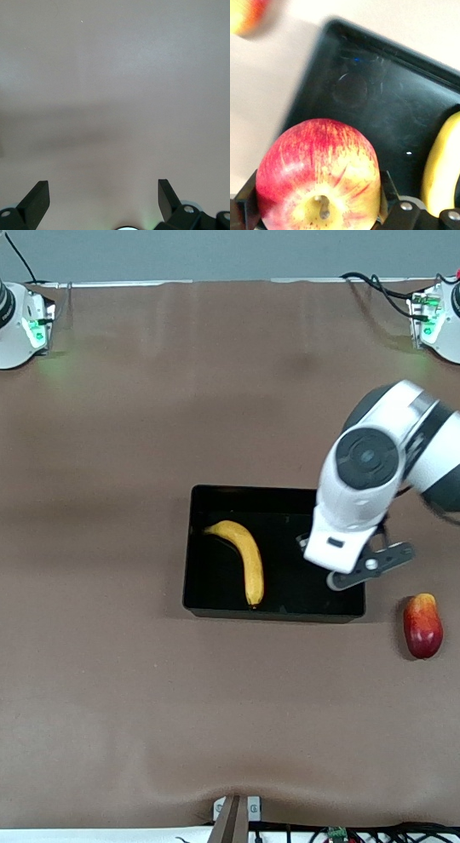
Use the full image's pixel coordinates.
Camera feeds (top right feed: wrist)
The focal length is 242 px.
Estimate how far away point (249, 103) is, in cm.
34.8
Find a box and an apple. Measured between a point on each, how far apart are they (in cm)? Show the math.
Box: at (397, 113), depth ≈ 32.7 cm
Apple: at (317, 181), depth ≈ 12.1 cm
Gap in the image plane ≈ 9.4 cm
Depth gap = 32.7 - 12.1 = 20.6 cm
Distance = √(gap in the image plane² + depth gap²) = √(9.4² + 20.6²) = 22.6 cm
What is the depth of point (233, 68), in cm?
34.1
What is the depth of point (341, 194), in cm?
12.4
